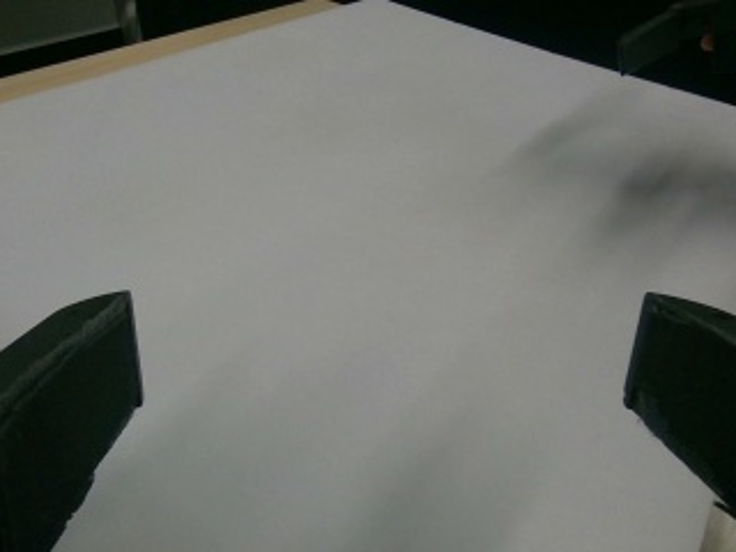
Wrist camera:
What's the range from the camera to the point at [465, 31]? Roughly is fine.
59 cm
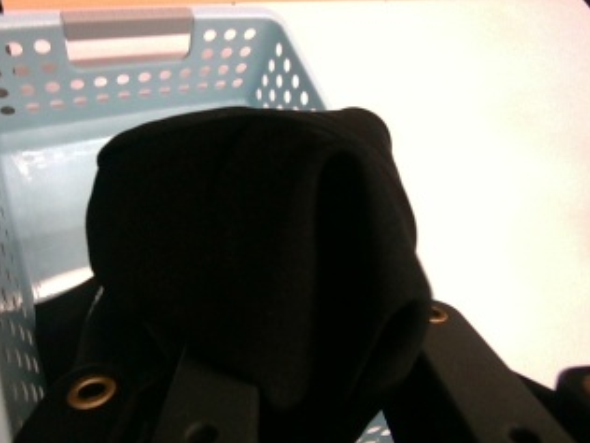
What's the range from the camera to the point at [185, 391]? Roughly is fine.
6 cm
